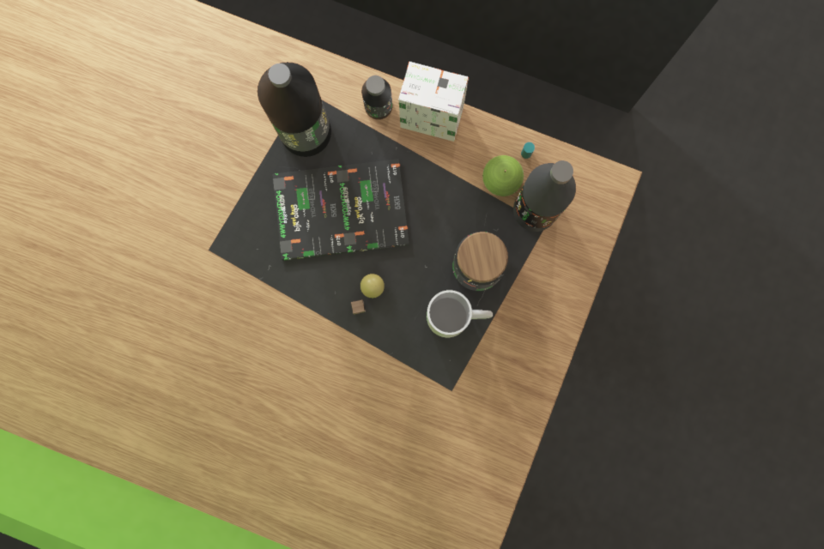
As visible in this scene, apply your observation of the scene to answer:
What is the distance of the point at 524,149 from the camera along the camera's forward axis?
1.561 metres

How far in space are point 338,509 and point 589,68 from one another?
1.128 m

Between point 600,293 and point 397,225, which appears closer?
point 397,225

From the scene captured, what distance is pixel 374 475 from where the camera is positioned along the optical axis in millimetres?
1547

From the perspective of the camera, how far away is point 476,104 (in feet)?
7.423

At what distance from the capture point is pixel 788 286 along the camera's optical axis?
2210 millimetres

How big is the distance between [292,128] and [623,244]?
1065 millimetres

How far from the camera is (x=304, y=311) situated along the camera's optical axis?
62.10 inches

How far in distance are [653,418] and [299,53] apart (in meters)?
1.181

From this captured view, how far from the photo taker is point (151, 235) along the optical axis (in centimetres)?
159.3

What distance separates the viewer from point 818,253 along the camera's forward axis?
2.218 meters

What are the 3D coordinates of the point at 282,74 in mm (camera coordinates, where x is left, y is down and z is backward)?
(180, -279, -1301)

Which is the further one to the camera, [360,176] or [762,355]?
[762,355]

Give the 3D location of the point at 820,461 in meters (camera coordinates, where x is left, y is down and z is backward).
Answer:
(-0.944, 0.434, -2.165)

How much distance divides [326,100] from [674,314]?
104.2cm

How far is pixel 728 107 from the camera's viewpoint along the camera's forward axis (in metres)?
2.257

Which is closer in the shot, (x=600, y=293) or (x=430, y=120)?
(x=430, y=120)
